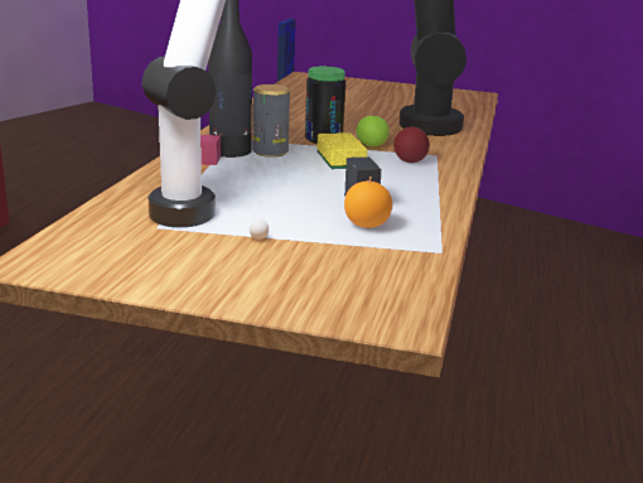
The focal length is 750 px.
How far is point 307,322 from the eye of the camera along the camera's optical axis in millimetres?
853

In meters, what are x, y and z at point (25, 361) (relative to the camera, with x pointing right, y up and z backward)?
(-0.884, -0.356, -2.342)

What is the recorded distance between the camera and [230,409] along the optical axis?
215.8cm

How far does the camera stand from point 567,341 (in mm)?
2543

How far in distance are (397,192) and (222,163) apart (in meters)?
0.321

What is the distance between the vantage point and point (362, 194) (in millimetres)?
1066

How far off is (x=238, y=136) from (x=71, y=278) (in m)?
0.511

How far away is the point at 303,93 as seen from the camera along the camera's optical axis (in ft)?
6.056

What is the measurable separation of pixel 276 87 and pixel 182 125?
36.8cm

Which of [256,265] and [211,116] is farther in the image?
[211,116]

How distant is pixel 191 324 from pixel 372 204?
12.84 inches

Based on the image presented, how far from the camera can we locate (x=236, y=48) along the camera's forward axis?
1.296 metres

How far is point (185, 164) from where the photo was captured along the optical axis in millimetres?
1056

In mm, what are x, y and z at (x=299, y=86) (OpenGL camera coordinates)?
(-56, 398, -1919)

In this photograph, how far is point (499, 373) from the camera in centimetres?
235.3

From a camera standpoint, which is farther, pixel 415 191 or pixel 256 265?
pixel 415 191
